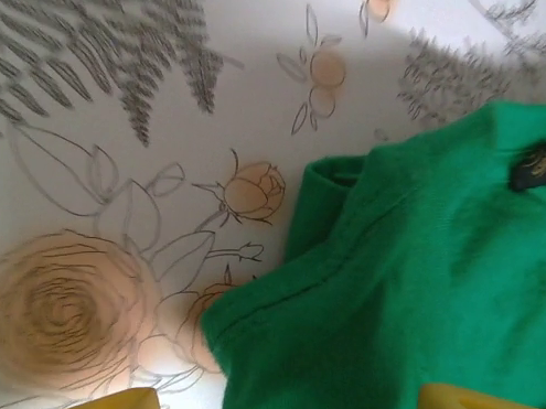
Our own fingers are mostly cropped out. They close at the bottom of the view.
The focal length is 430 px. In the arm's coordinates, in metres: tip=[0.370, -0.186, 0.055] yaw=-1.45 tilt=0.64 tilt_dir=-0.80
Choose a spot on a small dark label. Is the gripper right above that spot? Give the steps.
Small dark label: at (533, 164)
Going straight down, the gripper lands at: (275, 394)
Offset right in the picture ≈ 0.096 m
Offset up in the picture ≈ 0.056 m
Picture right, in the arm's axes = (cos(yaw), sin(yaw)) = (cos(-1.45), sin(-1.45)) = (0.121, -0.993)
Picture up, in the arm's axes = (-sin(yaw), cos(yaw)) = (0.993, 0.121)
Move = offset right * picture right + offset up * picture up = 0.096 * (0.121, -0.993) + 0.056 * (0.993, 0.121) = (0.067, -0.089) m
New position = tip + move = (0.370, -0.186) + (0.067, -0.089) = (0.437, -0.275) m
Distance to move = sqrt(0.067^2 + (-0.089)^2) = 0.111 m
Lined up (within 0.02 m)? 0.111 >= 0.02, so no
